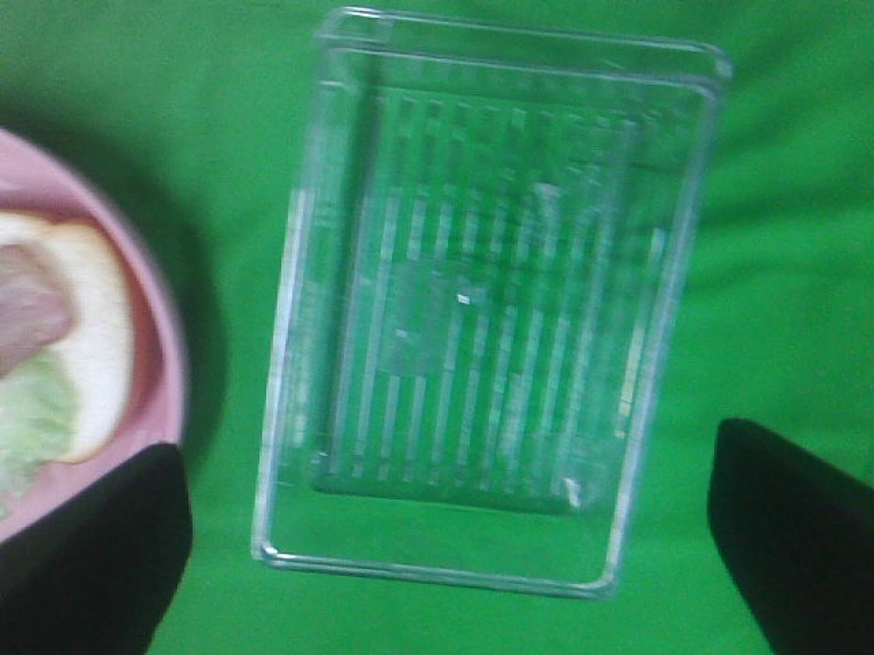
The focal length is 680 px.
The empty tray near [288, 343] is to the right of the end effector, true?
No
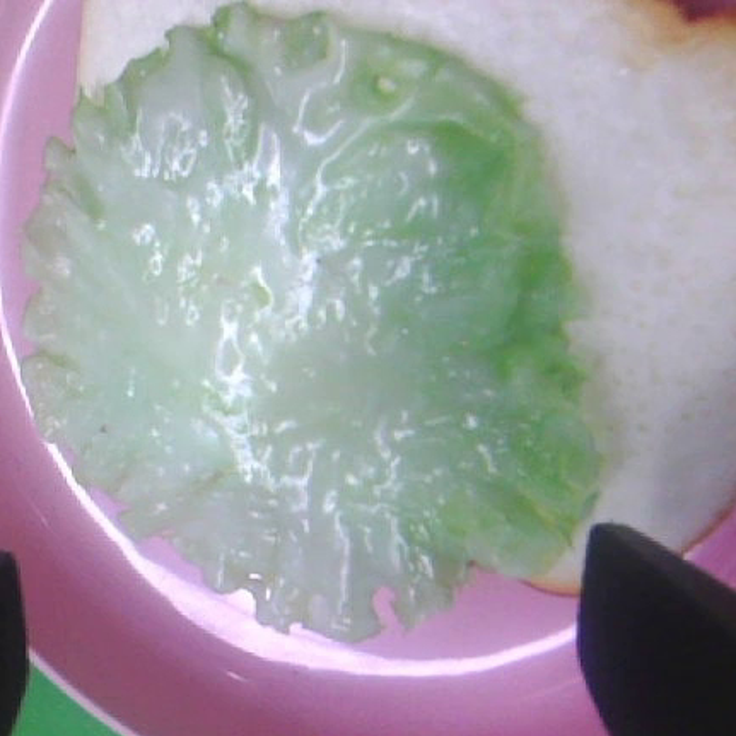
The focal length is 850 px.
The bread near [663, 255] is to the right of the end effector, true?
Yes
